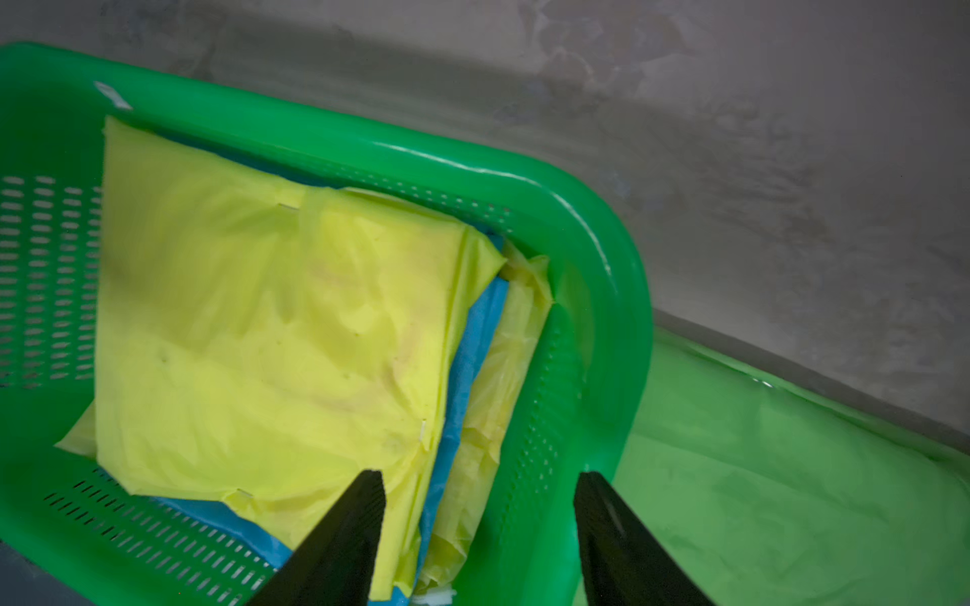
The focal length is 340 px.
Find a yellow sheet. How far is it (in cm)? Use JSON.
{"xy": [284, 297], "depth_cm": 17.2}
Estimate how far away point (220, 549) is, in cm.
21.5
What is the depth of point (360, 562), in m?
0.080
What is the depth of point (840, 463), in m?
0.175
